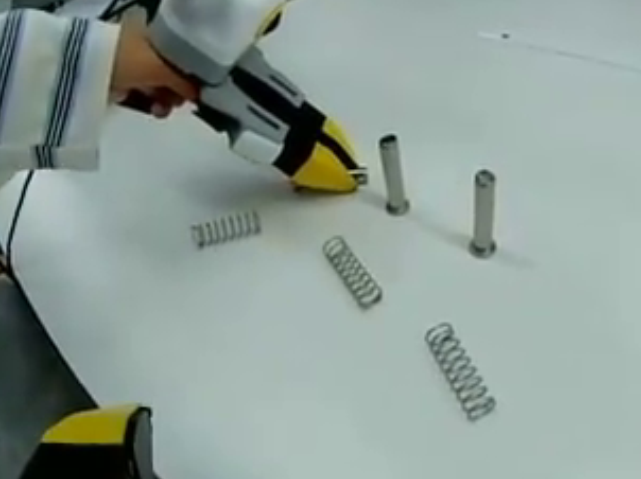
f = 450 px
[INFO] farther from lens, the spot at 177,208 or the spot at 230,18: The spot at 177,208
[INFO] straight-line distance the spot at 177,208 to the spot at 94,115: 131mm
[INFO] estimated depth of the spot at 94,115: 259mm
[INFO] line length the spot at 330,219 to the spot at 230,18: 156mm
